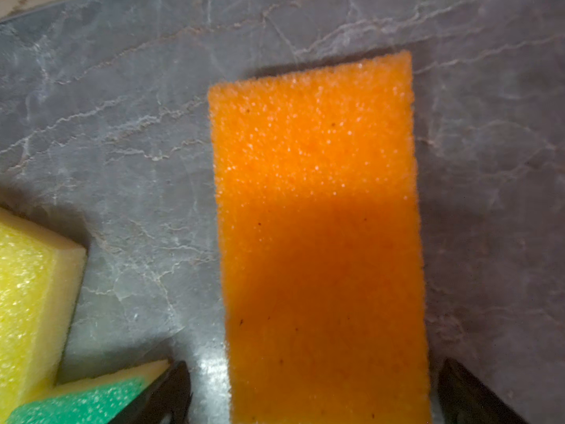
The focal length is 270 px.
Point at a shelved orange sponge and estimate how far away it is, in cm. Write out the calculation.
Pixel: (313, 145)
Edge pixels: (221, 260), (421, 247)
Span in pixels = sqrt((421 - 221)**2 + (260 - 247)**2) = 200 px
Actual span ~ 6.8 cm
Depth = focal length * actual span / span in pixels = 270 * 6.8 / 200 = 9.2 cm
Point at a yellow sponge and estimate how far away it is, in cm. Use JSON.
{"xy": [9, 266], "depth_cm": 10.9}
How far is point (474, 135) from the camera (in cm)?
9.6
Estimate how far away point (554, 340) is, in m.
0.093
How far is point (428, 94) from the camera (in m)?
0.099
